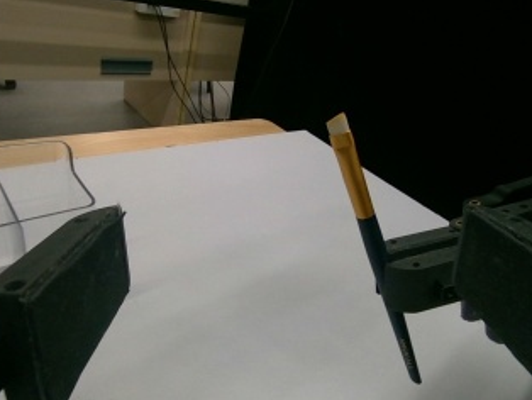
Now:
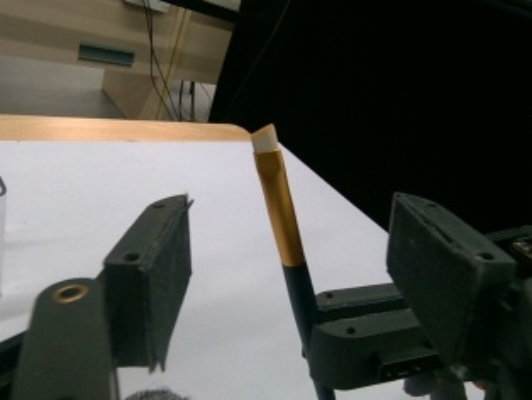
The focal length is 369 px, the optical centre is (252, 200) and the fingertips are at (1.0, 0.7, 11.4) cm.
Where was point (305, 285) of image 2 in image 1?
[376, 233]
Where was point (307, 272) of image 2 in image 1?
[376, 222]
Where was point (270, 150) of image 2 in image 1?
[343, 131]
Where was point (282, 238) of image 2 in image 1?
[355, 196]
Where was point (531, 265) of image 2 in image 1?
out of view
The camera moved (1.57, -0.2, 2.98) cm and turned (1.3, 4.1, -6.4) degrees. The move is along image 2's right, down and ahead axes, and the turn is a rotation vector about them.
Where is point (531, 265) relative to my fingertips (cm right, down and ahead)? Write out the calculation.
In image 1: out of view, so can't triangulate
Estimated depth ≈ 14.7 cm
Right of the camera = (x - centre x) × depth / focal length = (531 - 252) × 14.7 / 369 = 11.1 cm
Down from the camera = (y - centre y) × depth / focal length = (265 - 200) × 14.7 / 369 = 2.6 cm
Offset = (right, down, depth) - fingertips = (11.1, 2.6, 14.7) - (1.0, 0.7, 11.4) = (10.1, 1.9, 3.3) cm
Between the fingers? no
